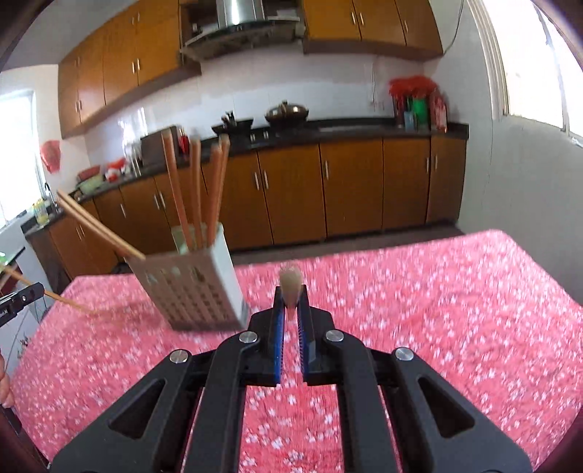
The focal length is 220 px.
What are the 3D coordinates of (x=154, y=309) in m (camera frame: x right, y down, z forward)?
(-0.248, 0.133, 0.339)

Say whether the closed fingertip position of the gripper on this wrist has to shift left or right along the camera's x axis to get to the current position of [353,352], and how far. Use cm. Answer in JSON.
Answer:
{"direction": "right", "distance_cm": 2.0}

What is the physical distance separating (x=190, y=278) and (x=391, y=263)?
33.4cm

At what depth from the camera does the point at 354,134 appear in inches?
48.97

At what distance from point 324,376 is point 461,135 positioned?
1854 mm

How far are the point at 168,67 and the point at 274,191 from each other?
127.3cm

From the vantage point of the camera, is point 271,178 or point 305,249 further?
point 305,249

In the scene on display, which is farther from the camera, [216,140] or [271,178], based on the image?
[216,140]

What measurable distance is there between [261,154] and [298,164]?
0.772 ft

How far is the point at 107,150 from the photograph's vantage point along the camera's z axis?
1.704 meters

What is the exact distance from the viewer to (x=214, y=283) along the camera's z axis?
25.0 cm

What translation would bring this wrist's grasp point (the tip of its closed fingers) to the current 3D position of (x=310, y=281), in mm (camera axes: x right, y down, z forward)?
(31, 39, 244)

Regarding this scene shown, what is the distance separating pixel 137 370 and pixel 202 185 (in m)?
1.323

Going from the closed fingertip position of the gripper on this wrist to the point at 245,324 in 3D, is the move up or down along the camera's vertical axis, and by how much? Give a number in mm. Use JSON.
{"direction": "down", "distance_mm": 92}

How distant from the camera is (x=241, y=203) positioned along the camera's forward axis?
1.455 meters

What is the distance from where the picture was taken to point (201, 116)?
5.403ft

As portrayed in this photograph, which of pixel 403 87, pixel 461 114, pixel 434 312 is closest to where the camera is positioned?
pixel 434 312

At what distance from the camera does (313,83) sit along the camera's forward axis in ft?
5.084

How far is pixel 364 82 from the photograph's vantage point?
1.530 metres

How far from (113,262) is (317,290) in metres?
2.116

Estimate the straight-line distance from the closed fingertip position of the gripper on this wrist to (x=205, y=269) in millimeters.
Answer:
144

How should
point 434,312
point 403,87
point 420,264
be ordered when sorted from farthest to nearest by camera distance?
point 403,87 → point 420,264 → point 434,312

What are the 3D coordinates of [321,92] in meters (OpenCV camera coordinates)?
(0.249, -1.201, 1.588)

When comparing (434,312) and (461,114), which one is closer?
(434,312)

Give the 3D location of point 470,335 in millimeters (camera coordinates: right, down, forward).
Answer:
(244, 135, 211)

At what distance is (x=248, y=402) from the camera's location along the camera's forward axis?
7.77 inches

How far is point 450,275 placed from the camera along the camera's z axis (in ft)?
1.060
